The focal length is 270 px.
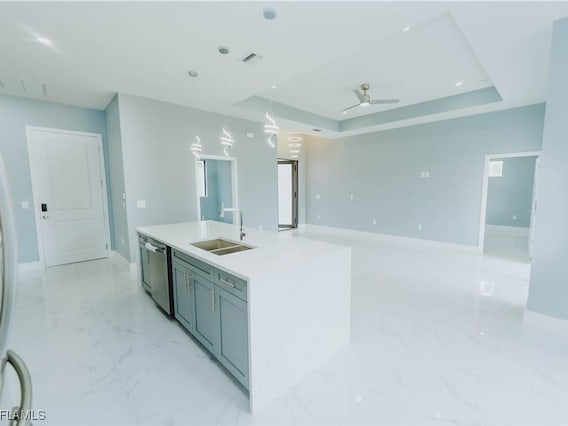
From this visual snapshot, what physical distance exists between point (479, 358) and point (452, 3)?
2.88 meters

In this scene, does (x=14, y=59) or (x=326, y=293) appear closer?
(x=326, y=293)

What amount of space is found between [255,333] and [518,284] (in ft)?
13.3

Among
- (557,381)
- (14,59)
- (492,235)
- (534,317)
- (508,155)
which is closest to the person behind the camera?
(557,381)

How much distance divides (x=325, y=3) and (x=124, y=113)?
11.1 feet

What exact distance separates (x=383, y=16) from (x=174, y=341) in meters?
3.37

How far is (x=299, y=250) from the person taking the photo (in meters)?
2.21

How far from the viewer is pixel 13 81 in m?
3.67

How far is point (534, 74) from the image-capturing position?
3.31 metres

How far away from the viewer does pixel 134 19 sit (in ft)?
7.66

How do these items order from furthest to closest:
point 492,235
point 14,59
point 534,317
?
point 492,235 > point 14,59 > point 534,317

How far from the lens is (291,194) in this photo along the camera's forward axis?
8436mm

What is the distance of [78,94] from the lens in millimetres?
4122

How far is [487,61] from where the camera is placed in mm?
3024

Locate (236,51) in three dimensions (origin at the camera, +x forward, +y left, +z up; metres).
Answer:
(2.85, 0.49, 1.69)

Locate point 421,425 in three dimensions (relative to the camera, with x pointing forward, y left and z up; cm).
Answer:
(154, -81, -125)

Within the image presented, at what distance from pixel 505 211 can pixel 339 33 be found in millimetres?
8233

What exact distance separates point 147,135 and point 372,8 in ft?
12.0

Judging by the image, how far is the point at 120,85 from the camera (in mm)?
3799

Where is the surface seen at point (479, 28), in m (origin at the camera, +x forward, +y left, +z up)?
(2.42, -1.83, 1.72)

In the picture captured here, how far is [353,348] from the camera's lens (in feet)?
7.51

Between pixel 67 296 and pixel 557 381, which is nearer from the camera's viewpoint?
pixel 557 381

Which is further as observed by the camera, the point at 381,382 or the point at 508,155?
the point at 508,155
